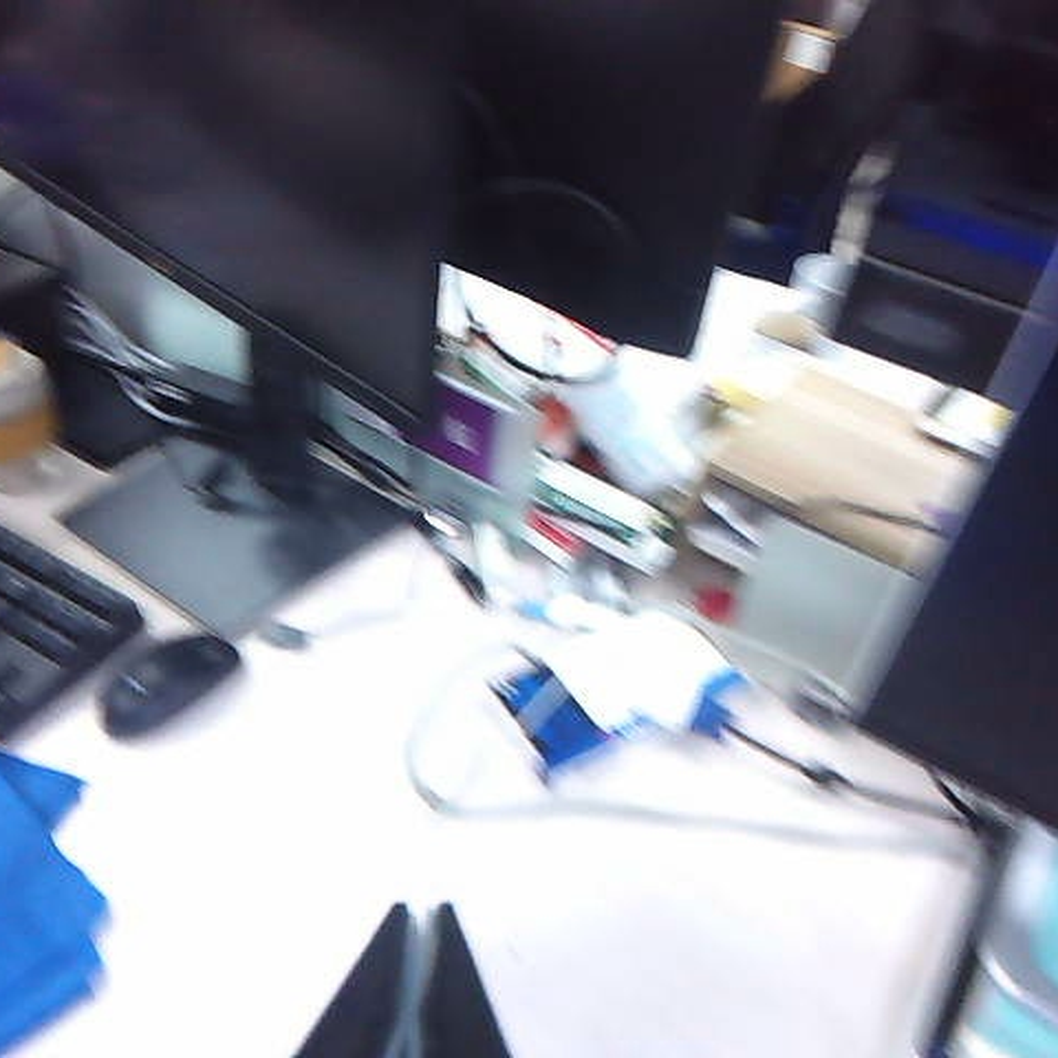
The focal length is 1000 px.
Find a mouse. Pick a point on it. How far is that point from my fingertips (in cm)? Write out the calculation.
Where the fingertips would meet: at (419, 916), depth ~ 9.6 cm
Mouse: at (170, 677), depth ~ 73.9 cm
Ahead = object depth - fingertip depth = 73.9 - 9.6 = 64.3 cm
Right of the fingertips ~ -24.3 cm
Down from the fingertips ~ 7.5 cm
Straight-line distance = sqrt(ahead**2 + right**2 + down**2) = sqrt(64.3**2 + (-24.3)**2 + 7.5**2) = 69.1 cm
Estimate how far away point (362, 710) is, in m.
0.77
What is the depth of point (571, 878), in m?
0.68
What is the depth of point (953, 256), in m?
0.74
